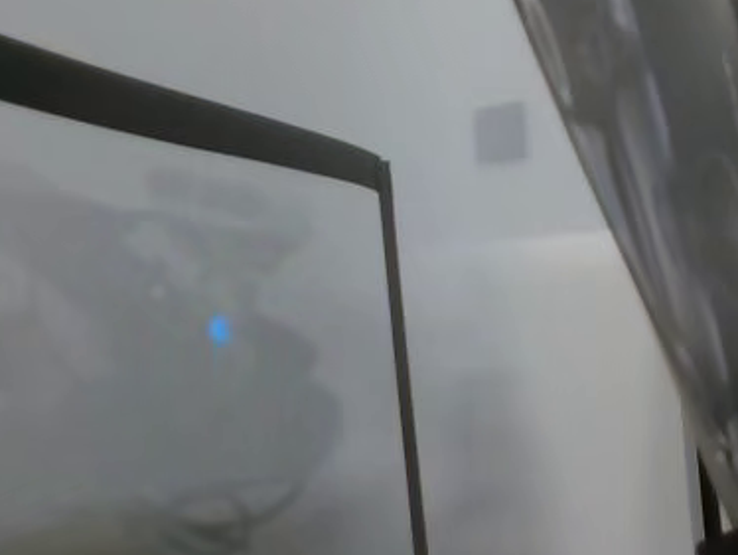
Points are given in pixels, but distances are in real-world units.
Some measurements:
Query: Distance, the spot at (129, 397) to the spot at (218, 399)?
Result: 4.8 centimetres
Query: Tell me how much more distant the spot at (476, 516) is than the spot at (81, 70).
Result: 25.4 centimetres
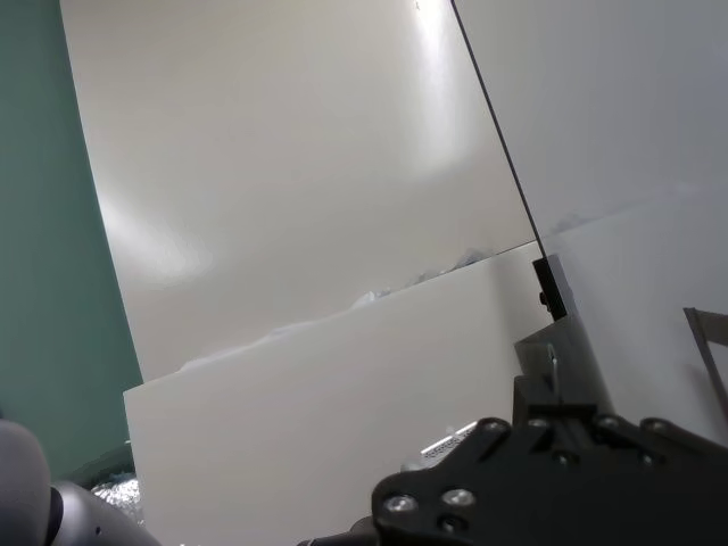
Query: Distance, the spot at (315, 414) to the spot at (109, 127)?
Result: 77.9 centimetres
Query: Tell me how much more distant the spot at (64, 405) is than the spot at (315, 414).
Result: 45.3 centimetres
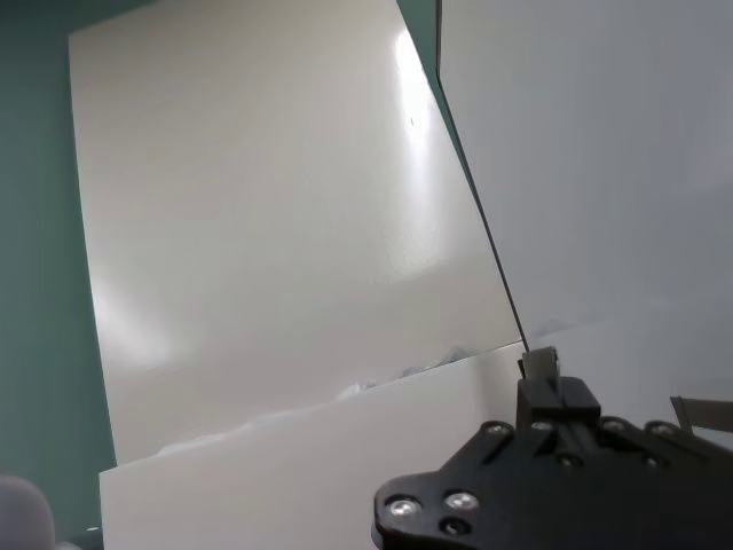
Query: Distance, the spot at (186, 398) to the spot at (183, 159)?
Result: 51.4 centimetres
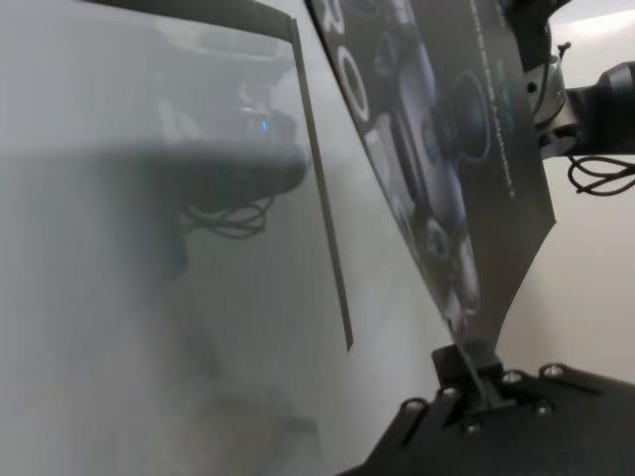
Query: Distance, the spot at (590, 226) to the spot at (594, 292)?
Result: 13.6 centimetres
